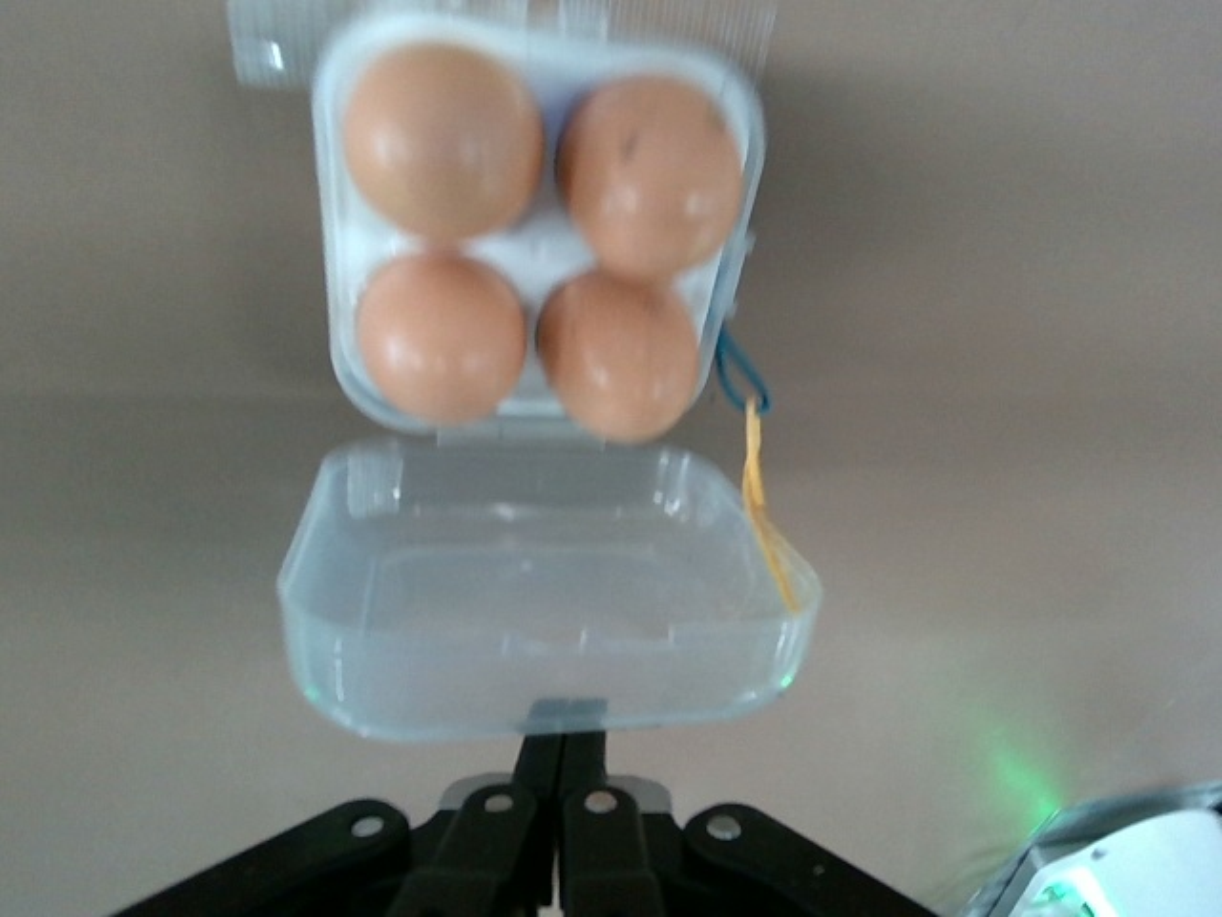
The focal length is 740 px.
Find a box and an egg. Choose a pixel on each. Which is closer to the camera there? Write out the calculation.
Box: pixel (545, 247), depth ≈ 19.0 cm
Egg: pixel (648, 172), depth ≈ 16.6 cm
Compare the depths: 16.6 < 19.0
Answer: egg
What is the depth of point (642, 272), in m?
0.183
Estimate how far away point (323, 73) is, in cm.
17.6
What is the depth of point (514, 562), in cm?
22.9
